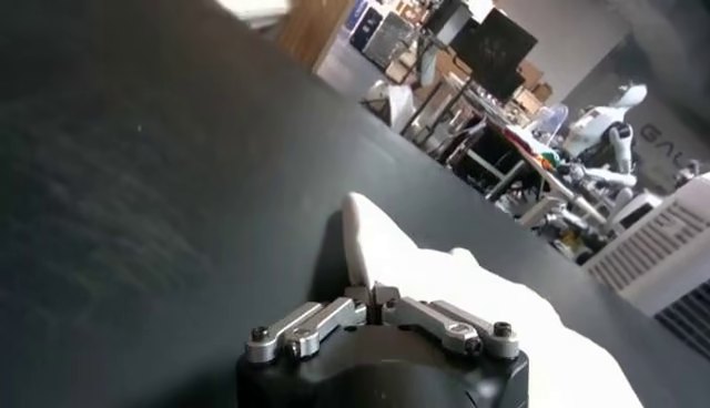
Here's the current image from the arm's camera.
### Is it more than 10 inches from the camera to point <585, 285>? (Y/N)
Y

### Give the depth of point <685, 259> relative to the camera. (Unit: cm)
approximately 116.8 centimetres

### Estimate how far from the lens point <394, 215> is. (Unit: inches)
approximately 14.8 inches

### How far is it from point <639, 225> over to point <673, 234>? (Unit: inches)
approximately 6.9 inches

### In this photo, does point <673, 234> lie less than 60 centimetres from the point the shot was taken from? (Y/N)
N

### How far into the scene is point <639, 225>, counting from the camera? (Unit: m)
approximately 1.444 metres

